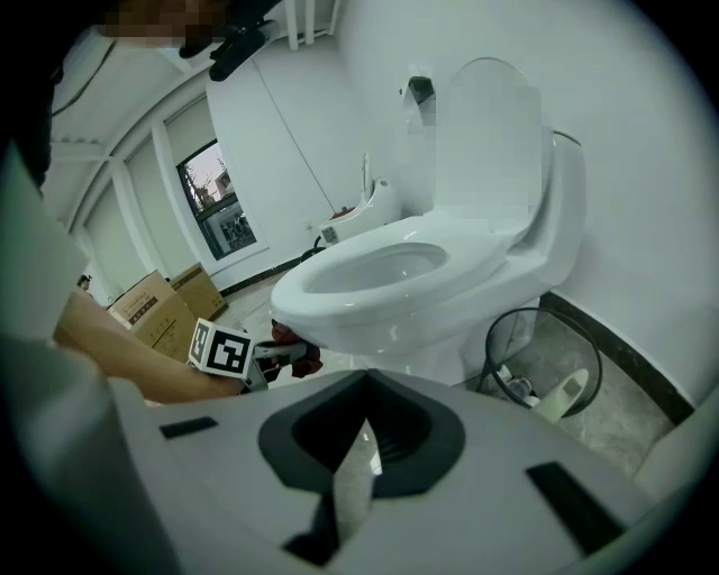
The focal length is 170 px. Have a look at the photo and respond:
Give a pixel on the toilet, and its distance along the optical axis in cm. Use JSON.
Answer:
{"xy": [449, 281], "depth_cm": 19.9}

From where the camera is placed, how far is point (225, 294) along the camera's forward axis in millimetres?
1897

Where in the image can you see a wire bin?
(539,336)

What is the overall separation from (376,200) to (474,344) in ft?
3.338

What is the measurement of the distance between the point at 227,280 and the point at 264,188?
4.168 ft

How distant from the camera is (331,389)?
78 millimetres

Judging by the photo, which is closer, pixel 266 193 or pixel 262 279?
pixel 266 193

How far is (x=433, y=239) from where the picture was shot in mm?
395

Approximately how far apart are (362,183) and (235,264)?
178.3cm

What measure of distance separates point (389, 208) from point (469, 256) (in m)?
1.003

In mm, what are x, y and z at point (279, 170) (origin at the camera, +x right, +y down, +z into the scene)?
(-909, -1234, 1480)

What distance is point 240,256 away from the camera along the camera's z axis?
179.8 cm

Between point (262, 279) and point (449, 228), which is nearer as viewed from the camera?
point (449, 228)

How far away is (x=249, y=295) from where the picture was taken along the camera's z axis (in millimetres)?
1649

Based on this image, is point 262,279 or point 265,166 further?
point 262,279

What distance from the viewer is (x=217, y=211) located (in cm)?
167.2

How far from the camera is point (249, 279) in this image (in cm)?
190.1

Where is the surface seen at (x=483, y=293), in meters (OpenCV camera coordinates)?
(0.170, 0.011, 0.215)

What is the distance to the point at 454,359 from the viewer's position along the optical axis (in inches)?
15.40
